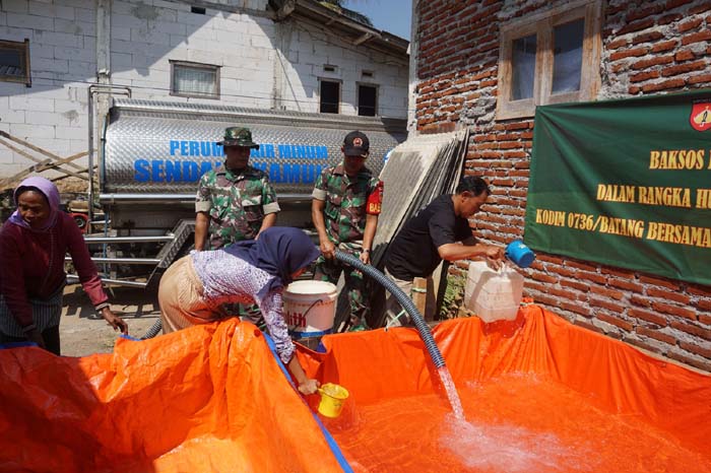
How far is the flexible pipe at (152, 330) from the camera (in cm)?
325.4
